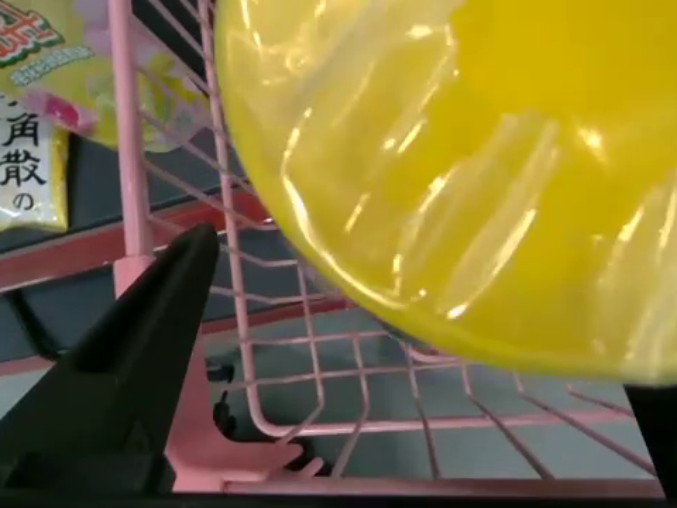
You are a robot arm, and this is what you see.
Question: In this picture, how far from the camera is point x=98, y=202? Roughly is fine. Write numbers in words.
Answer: Forty-three centimetres.

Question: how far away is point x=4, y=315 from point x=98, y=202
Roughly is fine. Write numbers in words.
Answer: Seventy-two centimetres.

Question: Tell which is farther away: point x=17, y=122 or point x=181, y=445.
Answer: Point x=17, y=122.

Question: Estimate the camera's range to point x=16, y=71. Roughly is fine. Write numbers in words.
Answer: Thirty-four centimetres.

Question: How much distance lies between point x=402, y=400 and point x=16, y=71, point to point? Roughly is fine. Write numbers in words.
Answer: Seventy-six centimetres.

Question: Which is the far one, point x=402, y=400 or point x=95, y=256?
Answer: Point x=402, y=400.

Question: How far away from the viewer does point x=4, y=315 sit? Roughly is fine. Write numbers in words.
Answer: Ninety-seven centimetres.

